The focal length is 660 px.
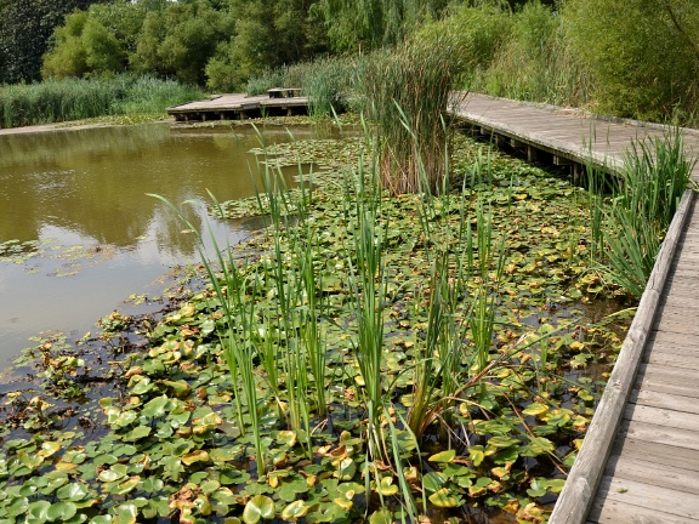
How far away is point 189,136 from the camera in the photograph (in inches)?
473

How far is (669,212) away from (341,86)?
30.4ft

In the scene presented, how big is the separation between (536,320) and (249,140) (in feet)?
28.1

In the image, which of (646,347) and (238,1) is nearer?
(646,347)

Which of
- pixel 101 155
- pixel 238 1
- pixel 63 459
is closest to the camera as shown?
pixel 63 459

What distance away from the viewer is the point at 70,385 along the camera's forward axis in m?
2.90

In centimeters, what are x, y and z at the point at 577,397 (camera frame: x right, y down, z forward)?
(87, 52, 257)

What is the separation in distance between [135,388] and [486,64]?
36.1 feet

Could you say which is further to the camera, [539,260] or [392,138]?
[392,138]

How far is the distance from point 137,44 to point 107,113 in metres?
7.53

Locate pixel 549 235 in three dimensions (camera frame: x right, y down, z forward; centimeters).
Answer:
(131, -17, 440)

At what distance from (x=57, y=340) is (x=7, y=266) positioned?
181 centimetres

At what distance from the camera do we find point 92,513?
204 cm

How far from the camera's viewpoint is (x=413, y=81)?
493 centimetres

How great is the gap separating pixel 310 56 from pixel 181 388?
20.4 m

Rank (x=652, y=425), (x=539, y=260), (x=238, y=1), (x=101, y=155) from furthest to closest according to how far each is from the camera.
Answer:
(x=238, y=1) → (x=101, y=155) → (x=539, y=260) → (x=652, y=425)

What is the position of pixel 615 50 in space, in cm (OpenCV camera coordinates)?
(240, -191, 611)

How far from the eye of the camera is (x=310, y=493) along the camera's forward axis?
210cm

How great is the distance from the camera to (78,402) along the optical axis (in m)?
2.79

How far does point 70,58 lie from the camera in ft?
77.3

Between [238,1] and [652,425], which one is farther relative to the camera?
[238,1]

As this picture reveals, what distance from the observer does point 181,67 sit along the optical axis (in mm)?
22834

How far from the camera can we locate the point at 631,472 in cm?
171
